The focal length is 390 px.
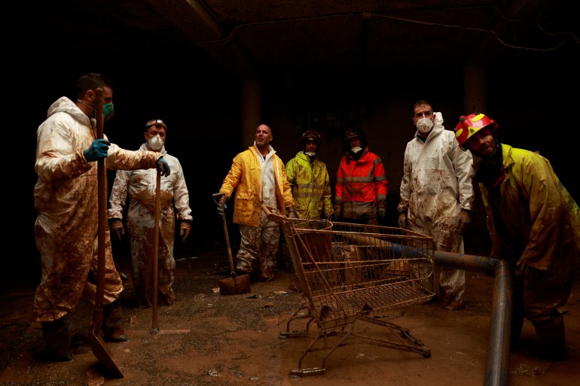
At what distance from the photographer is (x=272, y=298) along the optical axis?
4891 millimetres

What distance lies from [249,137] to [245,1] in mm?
2904

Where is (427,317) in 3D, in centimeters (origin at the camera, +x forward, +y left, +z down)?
(404, -141, 128)

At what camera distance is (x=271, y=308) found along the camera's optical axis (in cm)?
445

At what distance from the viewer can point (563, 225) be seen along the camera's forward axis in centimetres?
282

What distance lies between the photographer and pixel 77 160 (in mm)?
2736

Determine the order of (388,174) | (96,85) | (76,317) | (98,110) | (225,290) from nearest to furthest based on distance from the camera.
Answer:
(98,110) → (96,85) → (76,317) → (225,290) → (388,174)

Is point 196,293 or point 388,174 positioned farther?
point 388,174

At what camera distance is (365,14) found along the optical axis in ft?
18.1

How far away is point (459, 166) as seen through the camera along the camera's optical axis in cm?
432

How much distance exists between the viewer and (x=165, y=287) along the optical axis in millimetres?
4703

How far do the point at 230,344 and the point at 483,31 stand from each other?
590 cm

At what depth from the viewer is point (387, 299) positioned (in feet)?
9.59

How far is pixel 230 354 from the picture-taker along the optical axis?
3.20m

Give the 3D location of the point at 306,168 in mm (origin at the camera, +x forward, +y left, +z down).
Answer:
(6293, -271, -385)

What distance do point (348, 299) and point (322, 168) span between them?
3.80m

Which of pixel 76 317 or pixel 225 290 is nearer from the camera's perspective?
pixel 76 317

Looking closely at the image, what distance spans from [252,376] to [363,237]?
4.22 feet

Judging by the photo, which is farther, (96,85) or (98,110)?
(96,85)

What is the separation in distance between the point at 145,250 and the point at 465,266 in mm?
3395

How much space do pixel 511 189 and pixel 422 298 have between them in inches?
40.9

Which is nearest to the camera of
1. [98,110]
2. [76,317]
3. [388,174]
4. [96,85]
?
[98,110]

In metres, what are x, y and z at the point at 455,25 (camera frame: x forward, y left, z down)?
(6.00, -2.52, -2.56)
